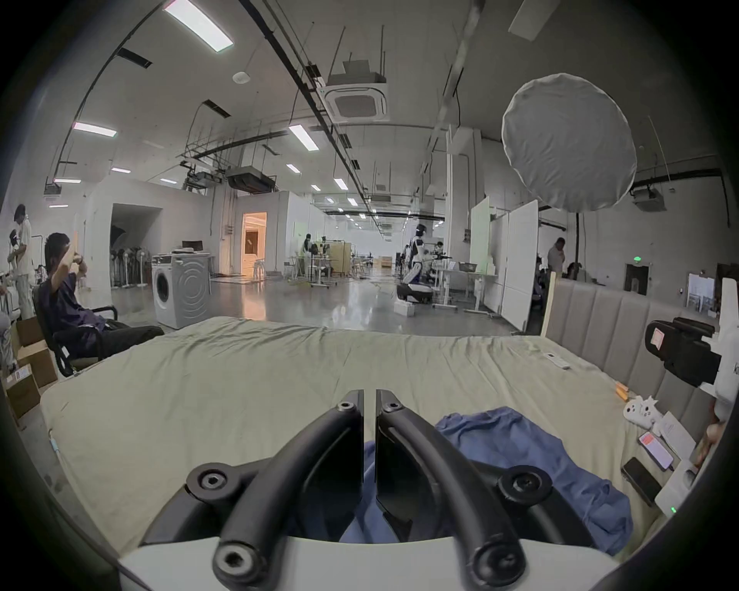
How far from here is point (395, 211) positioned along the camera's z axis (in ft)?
24.721

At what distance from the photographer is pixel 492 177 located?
5926 mm

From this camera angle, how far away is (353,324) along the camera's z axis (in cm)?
283.3

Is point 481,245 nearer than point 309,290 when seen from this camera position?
Yes

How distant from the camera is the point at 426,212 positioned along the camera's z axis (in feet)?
23.465

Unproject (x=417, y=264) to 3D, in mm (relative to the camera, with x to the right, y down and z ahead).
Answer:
(932, -616, 4157)

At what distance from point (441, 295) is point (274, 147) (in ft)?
22.965

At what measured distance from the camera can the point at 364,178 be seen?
304.48 inches

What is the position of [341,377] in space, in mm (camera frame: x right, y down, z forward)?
(-86, 247, 639)

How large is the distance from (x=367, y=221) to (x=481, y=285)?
4.809 m

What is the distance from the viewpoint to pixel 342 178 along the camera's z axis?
6914mm

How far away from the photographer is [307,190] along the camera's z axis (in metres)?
7.473

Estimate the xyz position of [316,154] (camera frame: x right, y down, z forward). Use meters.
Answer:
(-1.766, -4.713, 6.130)

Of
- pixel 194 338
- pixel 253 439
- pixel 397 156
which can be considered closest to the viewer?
pixel 253 439

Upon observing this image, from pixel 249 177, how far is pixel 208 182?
5.758ft

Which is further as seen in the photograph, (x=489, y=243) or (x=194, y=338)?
(x=489, y=243)

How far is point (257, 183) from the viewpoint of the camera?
5.867 meters

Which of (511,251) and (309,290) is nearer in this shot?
(511,251)

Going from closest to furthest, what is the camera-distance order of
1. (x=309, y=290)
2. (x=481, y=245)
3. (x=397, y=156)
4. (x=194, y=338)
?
1. (x=194, y=338)
2. (x=481, y=245)
3. (x=309, y=290)
4. (x=397, y=156)

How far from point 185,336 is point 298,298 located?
351.2 cm

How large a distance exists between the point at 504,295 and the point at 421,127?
5.366 meters

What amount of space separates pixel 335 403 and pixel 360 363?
0.244 metres

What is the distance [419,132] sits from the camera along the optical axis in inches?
206.77
